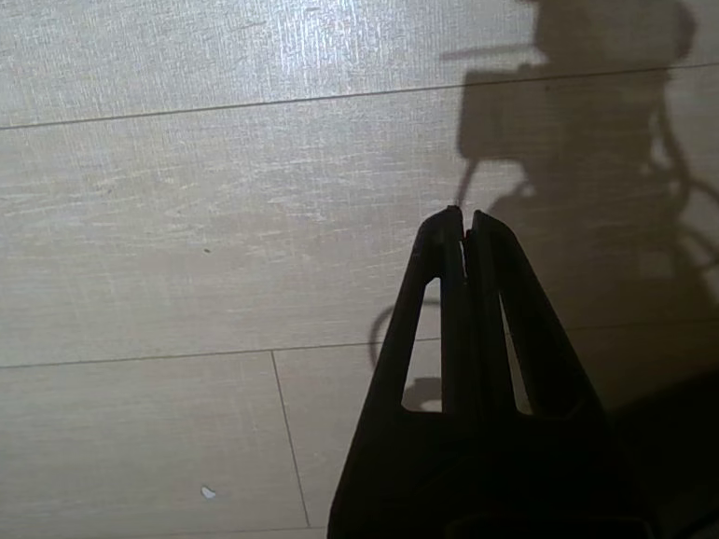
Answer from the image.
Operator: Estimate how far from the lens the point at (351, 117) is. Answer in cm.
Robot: 41.9 cm
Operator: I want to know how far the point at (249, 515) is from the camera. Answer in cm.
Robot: 58.3 cm
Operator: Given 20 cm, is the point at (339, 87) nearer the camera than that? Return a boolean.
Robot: false
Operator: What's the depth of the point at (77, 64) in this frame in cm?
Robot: 42.4 cm
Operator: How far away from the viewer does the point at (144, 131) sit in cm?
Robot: 43.9 cm
